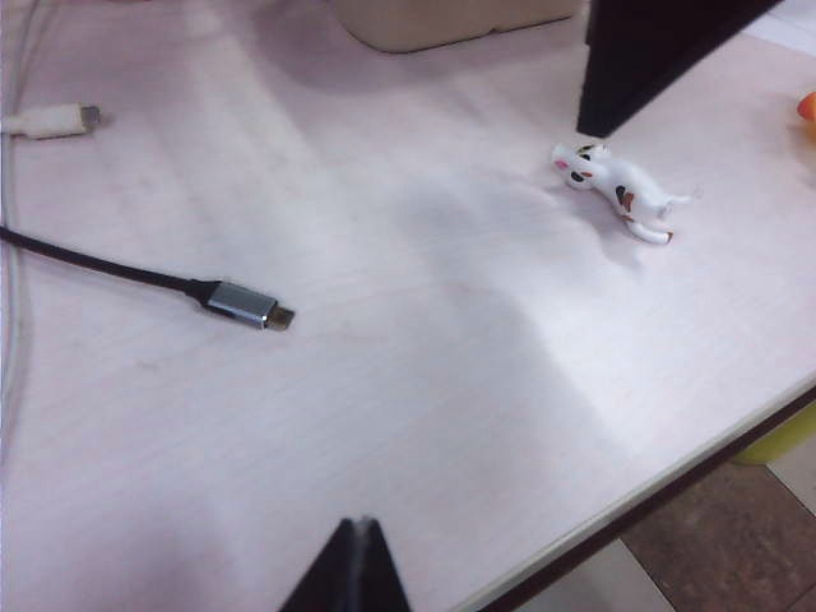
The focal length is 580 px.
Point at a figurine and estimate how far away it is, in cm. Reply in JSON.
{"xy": [588, 168], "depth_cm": 23.5}
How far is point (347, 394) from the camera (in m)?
0.18
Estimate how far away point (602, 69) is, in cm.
16.8
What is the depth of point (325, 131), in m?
0.27
